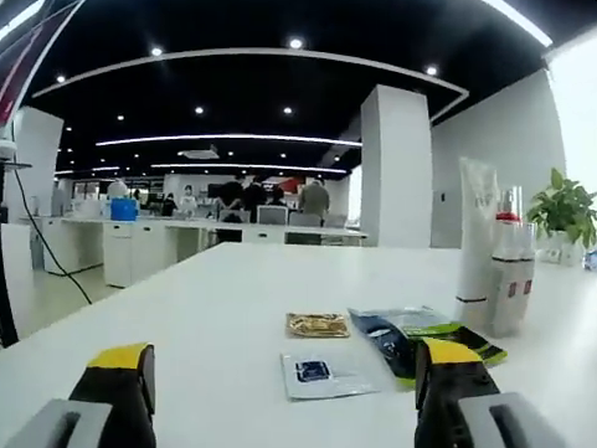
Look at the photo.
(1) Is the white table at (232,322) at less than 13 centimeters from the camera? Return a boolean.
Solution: false
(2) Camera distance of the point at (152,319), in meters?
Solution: 0.230 meters
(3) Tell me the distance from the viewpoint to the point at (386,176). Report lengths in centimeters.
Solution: 252.7 centimeters
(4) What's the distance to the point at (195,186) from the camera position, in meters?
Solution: 4.092 meters
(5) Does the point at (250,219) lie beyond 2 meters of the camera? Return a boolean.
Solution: true
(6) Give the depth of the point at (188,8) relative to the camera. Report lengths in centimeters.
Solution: 151.0 centimeters
